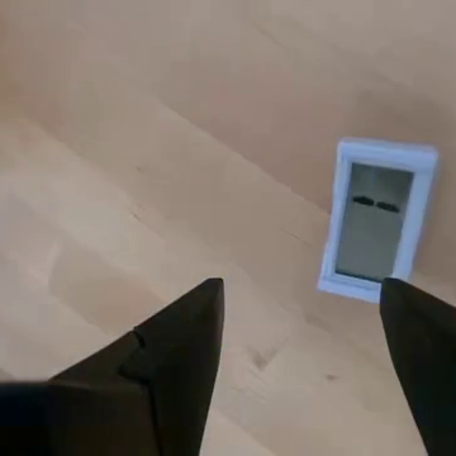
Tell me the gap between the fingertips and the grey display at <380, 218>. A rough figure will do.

about 6 cm

